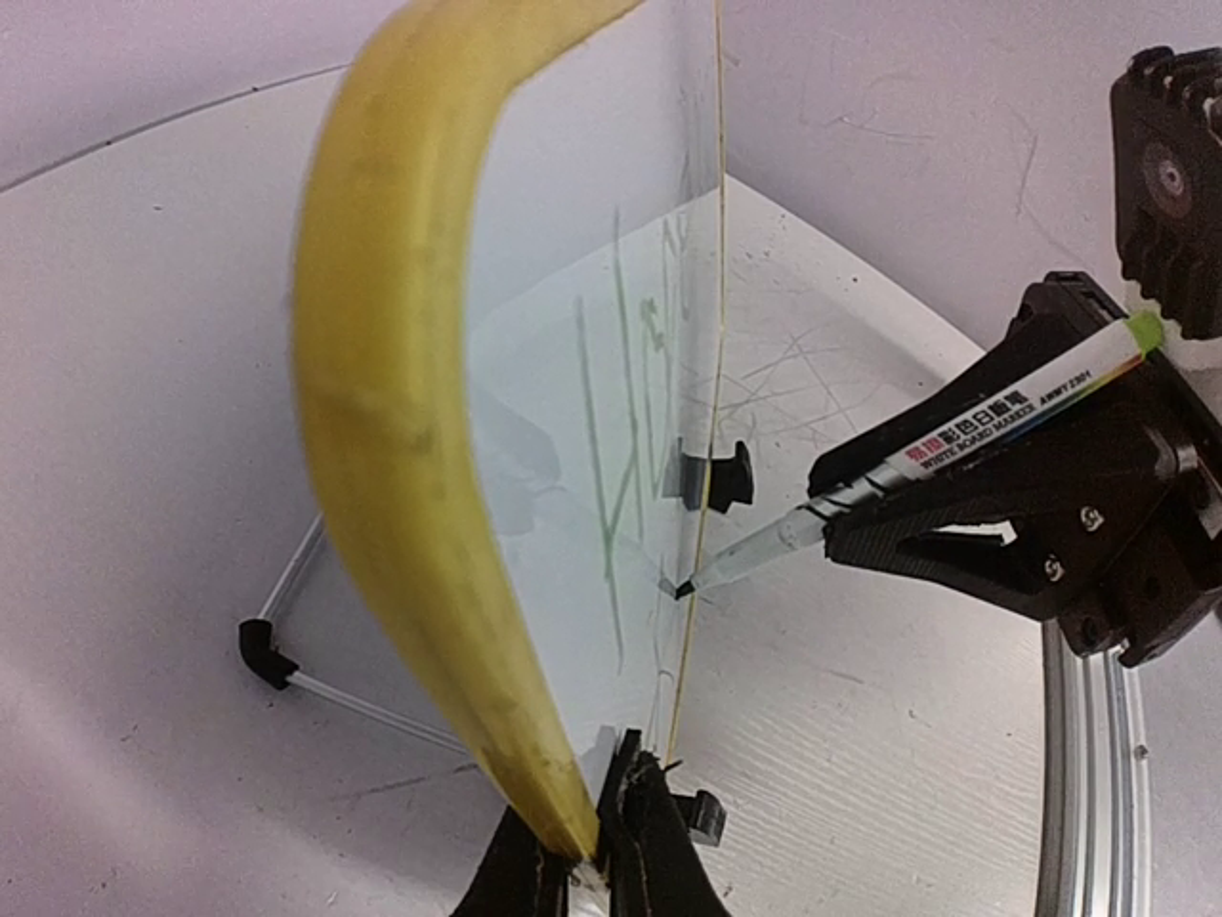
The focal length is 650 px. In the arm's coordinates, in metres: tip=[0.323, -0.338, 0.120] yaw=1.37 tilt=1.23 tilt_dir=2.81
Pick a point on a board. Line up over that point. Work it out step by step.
Board: pixel (411, 480)
Spot straight below the gripper: (468, 856)
Offset right in the picture ≈ -0.036 m
Offset up in the picture ≈ 0.006 m
Picture right, in the arm's axes = (cos(yaw), sin(yaw)) = (cos(1.37), sin(1.37)) = (0.199, 0.980)
Picture up, in the arm's axes = (-sin(yaw), cos(yaw)) = (-0.980, 0.199)
Move = offset right × picture right + offset up × picture up = -0.036 × (0.199, 0.980) + 0.006 × (-0.980, 0.199) = (-0.013, -0.034) m
Goal = tip + move = (0.323, -0.338) + (-0.013, -0.034) = (0.310, -0.372) m
Length of the move = √((-0.013)² + (-0.034)²) = 0.036 m
Lined up before the move (within 0.02 m)? 0.036 ≥ 0.02, so no
